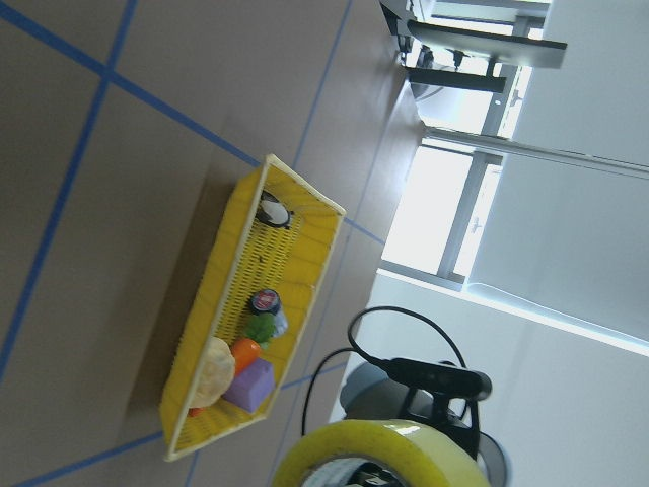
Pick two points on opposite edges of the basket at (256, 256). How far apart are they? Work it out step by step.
Physical size ≈ 42.4 cm
Opposite edges: (202, 447), (298, 176)
Apparent size = √((298 - 202)² + (447 - 176)²) = 288 px
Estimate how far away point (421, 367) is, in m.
0.40
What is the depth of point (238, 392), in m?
0.78
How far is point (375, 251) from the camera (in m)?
1.42
